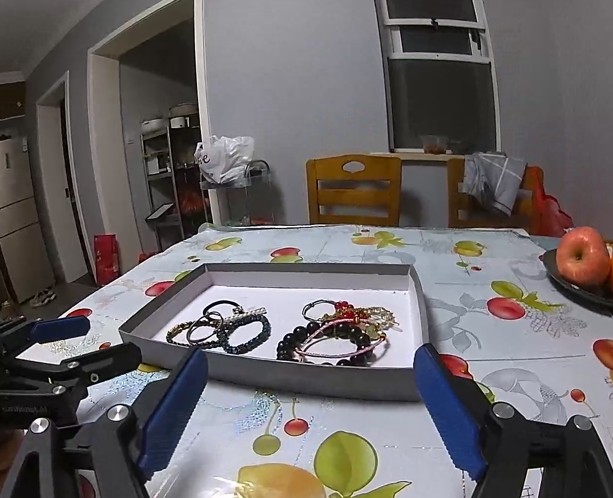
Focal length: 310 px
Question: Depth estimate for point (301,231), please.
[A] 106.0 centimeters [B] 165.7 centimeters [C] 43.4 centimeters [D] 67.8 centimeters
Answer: D

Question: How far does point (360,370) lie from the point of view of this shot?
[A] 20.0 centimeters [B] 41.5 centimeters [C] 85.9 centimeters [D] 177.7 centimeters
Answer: A

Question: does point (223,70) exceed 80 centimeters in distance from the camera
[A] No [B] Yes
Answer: B

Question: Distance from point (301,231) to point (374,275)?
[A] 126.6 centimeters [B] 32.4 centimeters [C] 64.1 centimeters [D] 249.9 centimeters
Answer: B

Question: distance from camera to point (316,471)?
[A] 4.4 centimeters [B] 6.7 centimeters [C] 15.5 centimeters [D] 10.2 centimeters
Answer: C

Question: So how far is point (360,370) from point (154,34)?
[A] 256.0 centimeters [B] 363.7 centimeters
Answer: A

